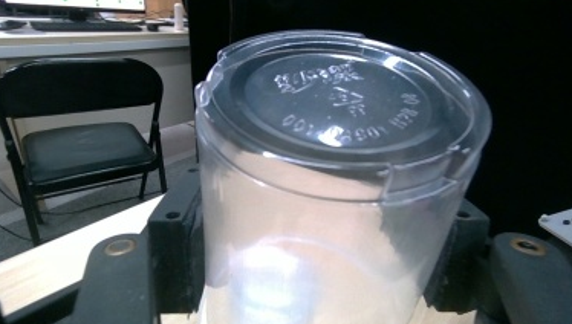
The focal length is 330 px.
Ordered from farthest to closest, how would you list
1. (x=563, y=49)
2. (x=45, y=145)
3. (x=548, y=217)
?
(x=45, y=145) → (x=563, y=49) → (x=548, y=217)

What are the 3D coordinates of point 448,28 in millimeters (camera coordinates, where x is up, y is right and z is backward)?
(366, 445, -926)

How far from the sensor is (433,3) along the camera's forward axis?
0.938m

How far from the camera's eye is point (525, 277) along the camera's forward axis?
0.062m

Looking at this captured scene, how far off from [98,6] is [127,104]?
0.908m

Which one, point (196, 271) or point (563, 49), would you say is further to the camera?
point (563, 49)

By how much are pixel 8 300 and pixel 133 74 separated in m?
0.776

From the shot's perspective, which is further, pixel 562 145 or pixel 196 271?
pixel 562 145

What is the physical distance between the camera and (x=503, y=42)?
858 millimetres

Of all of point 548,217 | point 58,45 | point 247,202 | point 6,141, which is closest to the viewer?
point 247,202

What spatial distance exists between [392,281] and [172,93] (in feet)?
6.022

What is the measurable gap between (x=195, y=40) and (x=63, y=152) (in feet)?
2.215

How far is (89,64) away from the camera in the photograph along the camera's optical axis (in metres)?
0.883

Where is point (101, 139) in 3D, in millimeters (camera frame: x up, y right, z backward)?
(81, -677, -1184)

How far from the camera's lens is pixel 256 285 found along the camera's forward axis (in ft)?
0.227

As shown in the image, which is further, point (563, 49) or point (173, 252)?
point (563, 49)

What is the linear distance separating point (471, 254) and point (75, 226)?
165.3cm

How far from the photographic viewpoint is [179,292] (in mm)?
77

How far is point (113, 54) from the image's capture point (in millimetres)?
1408

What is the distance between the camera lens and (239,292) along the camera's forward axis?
0.072 m

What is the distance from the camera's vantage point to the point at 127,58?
3.106ft

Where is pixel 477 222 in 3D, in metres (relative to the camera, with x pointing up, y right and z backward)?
(-0.014, 0.043, -0.077)

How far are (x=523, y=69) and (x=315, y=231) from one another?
1.003 metres
